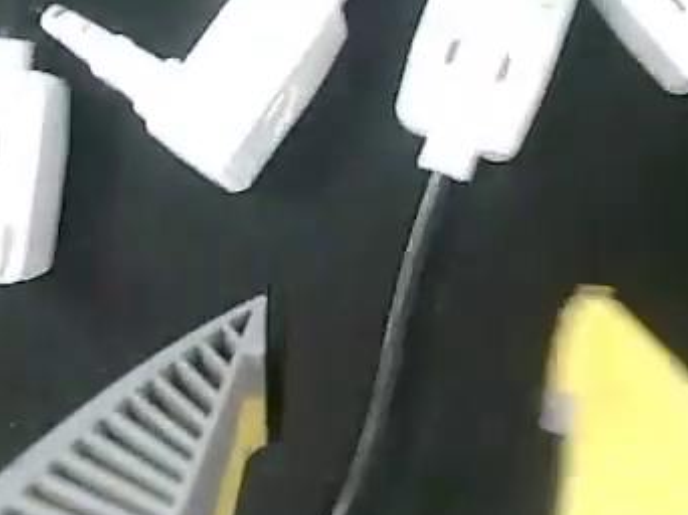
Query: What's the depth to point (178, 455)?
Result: About 9.9 cm.
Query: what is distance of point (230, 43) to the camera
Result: It's roughly 18.7 cm from the lens.
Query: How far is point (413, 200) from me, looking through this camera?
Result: I'd say 21.6 cm.
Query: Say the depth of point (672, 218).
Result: Roughly 21.4 cm.
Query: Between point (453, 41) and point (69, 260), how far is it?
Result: It's about 10.5 cm.
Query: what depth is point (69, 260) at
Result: Its depth is about 22.0 cm.
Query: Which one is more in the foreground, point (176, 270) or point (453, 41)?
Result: Point (453, 41) is closer.
